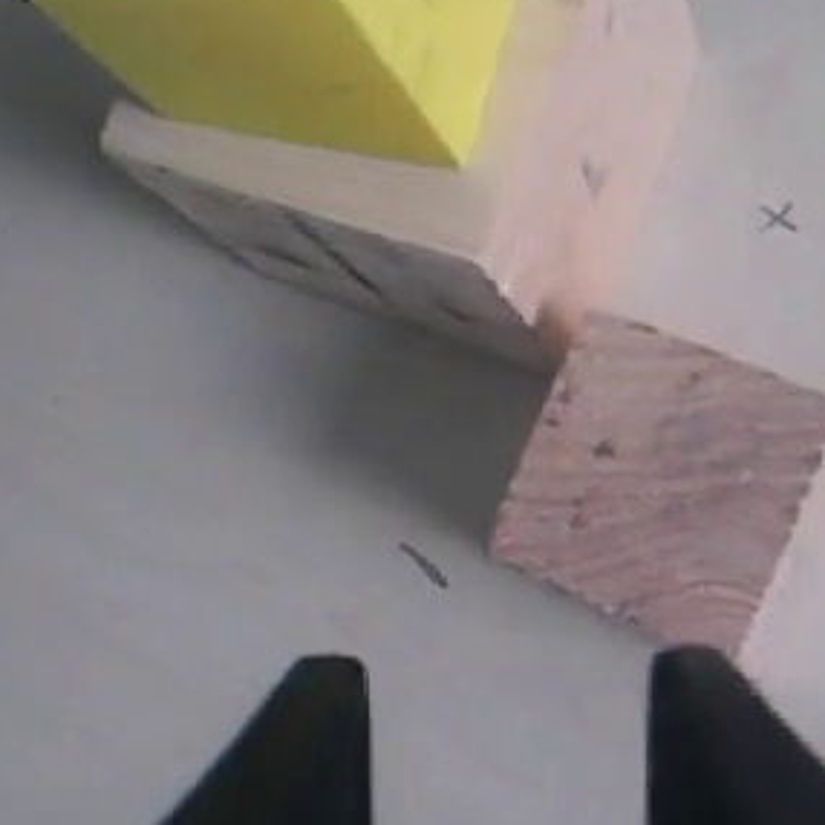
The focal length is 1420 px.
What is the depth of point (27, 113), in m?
0.36
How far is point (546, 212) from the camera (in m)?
0.25
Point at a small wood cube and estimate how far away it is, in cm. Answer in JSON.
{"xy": [673, 468], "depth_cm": 24.6}
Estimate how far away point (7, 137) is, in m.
0.36
